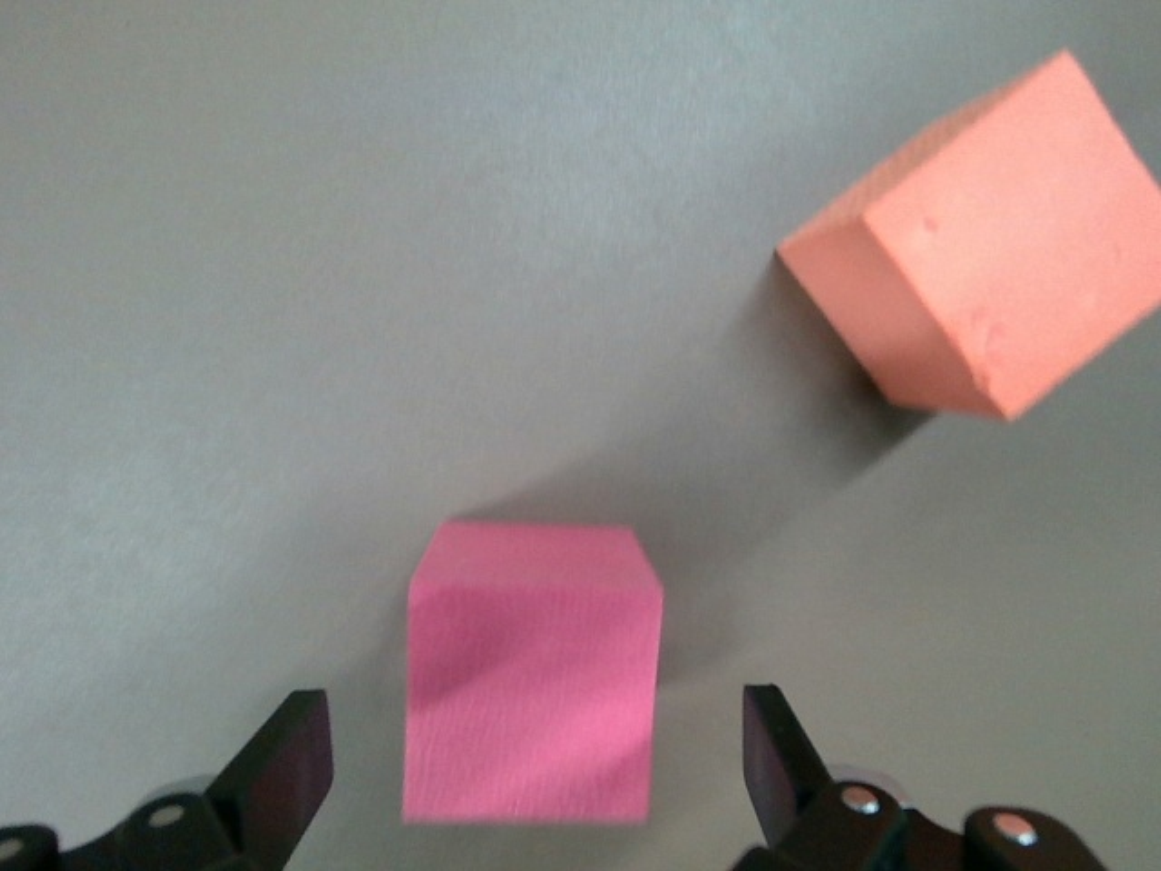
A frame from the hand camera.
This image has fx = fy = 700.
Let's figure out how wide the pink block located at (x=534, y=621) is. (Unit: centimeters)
That'd be about 5.8 cm.
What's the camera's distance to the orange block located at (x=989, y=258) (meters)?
Its depth is about 0.162 m.
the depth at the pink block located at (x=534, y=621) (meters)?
Estimated at 0.164 m.
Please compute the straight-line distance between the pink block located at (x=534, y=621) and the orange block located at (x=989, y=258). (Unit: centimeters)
Around 13.6 cm, point to point.
